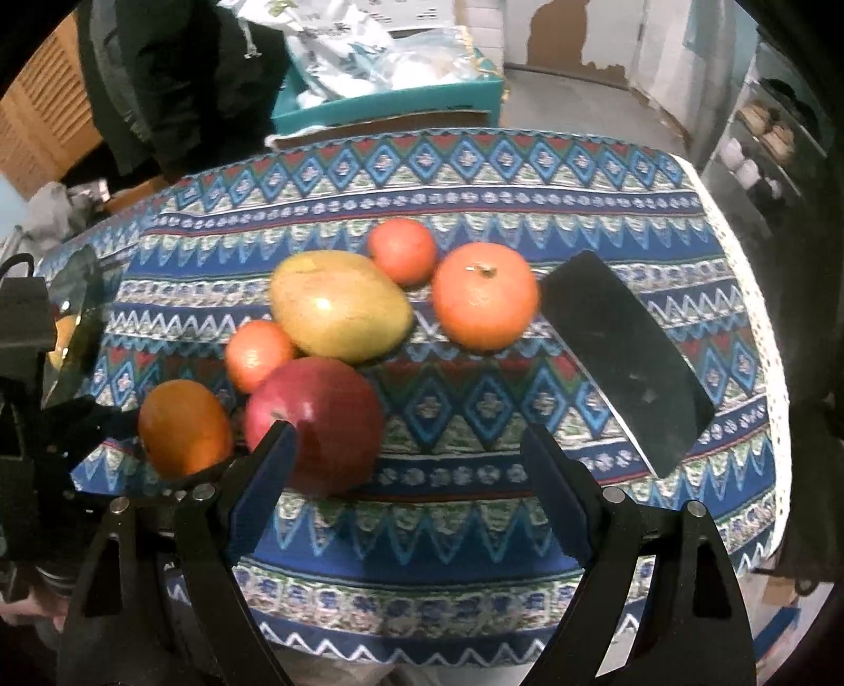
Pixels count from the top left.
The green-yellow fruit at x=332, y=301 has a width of 3 inches.
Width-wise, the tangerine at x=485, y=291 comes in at 2 inches.
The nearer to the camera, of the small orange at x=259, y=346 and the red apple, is the red apple.
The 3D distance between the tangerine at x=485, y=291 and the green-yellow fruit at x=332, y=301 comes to 3 inches.
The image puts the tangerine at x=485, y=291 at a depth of 6 inches.
